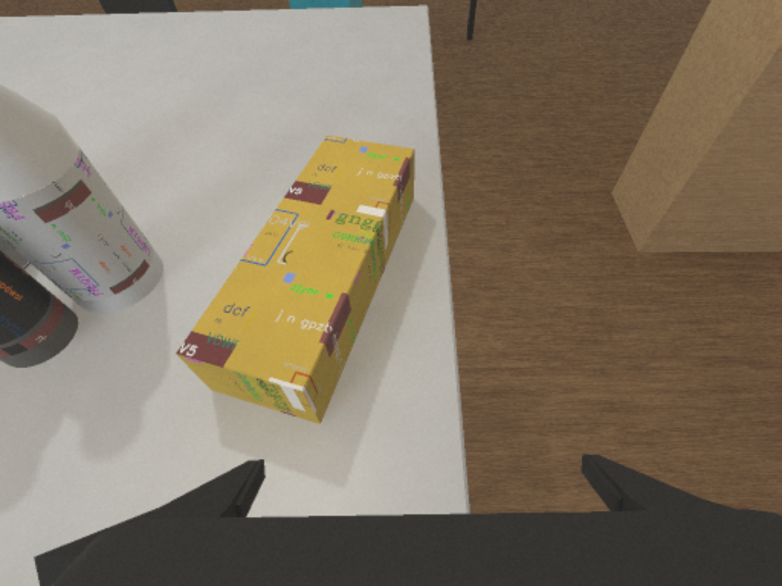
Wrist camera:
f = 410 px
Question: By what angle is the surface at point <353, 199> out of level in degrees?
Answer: 0

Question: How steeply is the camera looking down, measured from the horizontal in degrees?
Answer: 54

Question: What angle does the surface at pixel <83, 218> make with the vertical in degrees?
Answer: 0

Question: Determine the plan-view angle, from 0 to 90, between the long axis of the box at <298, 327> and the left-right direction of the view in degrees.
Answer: 73

